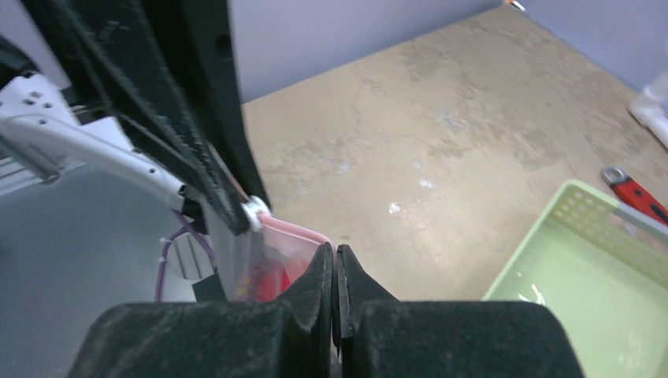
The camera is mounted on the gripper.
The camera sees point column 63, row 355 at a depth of 43.5 cm.
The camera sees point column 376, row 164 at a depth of 57.1 cm.
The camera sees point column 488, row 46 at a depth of 71.5 cm.
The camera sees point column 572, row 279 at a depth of 45.4 cm.
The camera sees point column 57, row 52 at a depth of 13.8 cm.
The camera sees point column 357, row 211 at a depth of 52.8 cm.
